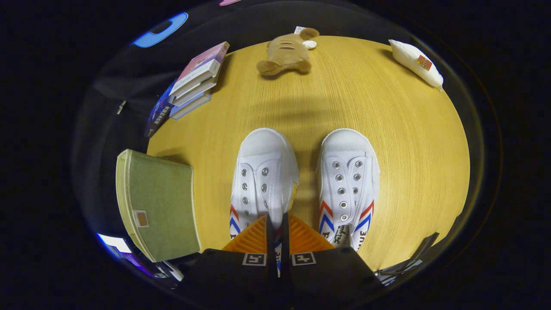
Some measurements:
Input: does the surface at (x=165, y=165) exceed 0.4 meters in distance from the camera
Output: nope
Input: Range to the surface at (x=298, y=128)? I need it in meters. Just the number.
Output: 0.231
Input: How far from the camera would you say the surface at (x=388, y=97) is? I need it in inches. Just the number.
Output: 7.2
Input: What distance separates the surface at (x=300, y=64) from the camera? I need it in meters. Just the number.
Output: 0.225
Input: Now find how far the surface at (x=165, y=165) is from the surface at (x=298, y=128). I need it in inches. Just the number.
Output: 10.6
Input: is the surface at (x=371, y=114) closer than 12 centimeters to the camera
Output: nope
